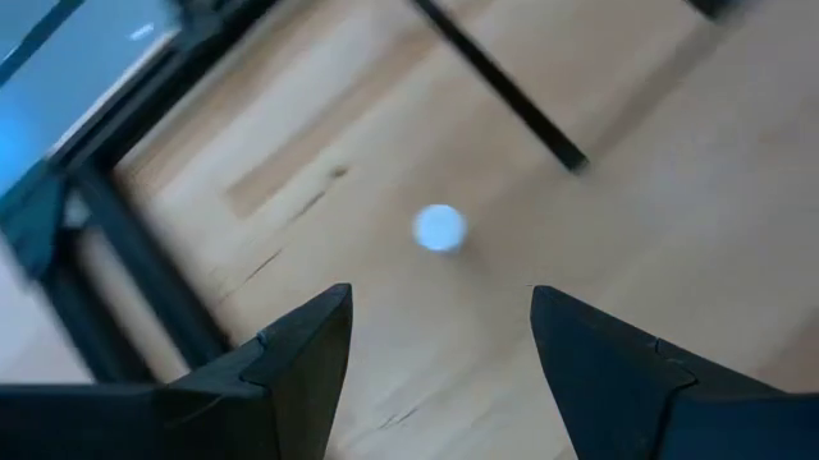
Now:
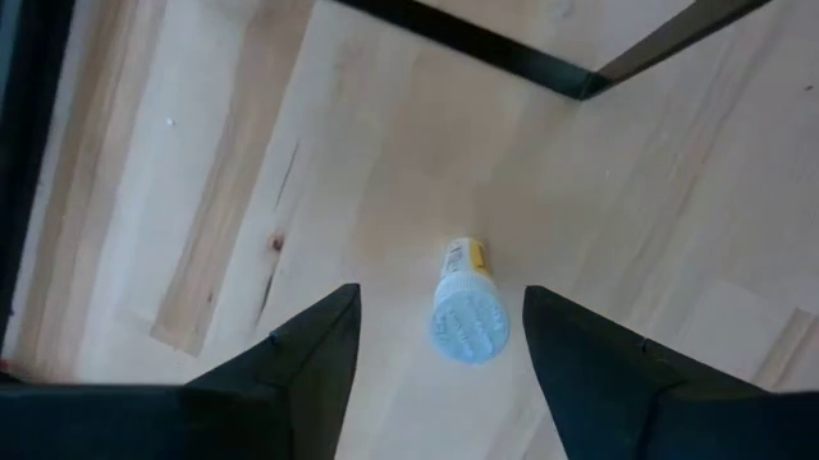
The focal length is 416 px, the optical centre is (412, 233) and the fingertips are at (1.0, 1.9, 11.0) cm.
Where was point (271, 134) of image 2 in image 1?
[370, 107]
